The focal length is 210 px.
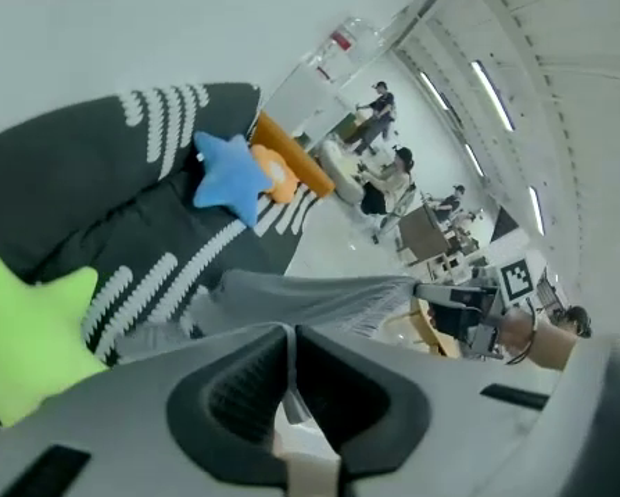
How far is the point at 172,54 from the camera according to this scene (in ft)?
1.07

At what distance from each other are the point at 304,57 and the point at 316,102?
30.7 centimetres

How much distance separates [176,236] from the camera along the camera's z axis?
22.58 inches

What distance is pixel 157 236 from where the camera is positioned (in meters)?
0.53

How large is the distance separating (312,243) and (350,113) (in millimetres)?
1799

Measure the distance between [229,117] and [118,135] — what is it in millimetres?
527

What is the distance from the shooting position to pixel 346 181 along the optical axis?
2.58 metres

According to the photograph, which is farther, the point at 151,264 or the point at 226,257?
the point at 226,257

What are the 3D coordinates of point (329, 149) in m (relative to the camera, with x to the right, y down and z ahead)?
(0.287, -1.372, 2.711)

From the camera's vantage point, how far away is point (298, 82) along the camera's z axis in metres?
1.14

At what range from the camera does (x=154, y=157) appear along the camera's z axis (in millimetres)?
482

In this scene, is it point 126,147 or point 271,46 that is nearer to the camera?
point 126,147

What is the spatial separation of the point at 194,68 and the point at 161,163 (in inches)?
12.39

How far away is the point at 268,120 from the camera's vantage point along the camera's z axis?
1.03m

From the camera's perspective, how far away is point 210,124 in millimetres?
641

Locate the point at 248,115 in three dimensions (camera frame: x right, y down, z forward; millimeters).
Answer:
(-299, -658, 892)

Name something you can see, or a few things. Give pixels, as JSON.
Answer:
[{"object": "shorts", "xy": [319, 301]}]

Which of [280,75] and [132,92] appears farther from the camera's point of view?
[280,75]
